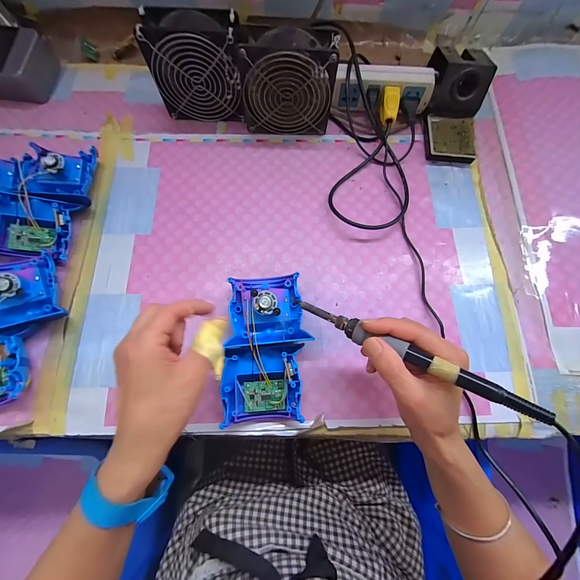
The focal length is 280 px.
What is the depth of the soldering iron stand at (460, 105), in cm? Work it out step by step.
Endpoints: (464, 49), (454, 163)
Physical size ~ 16.7 cm
Apparent size = sqrt((464 - 454)**2 + (163 - 49)**2) = 114 px
Depth = focal length * physical size / apparent size = 280 * 16.7 / 114 = 41.0 cm
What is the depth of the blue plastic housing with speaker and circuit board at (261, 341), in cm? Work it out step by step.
Endpoints: (274, 277), (262, 419)
Physical size ~ 15.8 cm
Apparent size = sqrt((274 - 262)**2 + (419 - 277)**2) = 143 px
Depth = focal length * physical size / apparent size = 280 * 15.8 / 143 = 30.9 cm
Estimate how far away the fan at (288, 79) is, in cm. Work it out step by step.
Endpoints: (288, 24), (288, 135)
Physical size ~ 15.0 cm
Apparent size = 135 - 24 = 111 px
Depth = focal length * physical size / apparent size = 280 * 15.0 / 111 = 37.8 cm
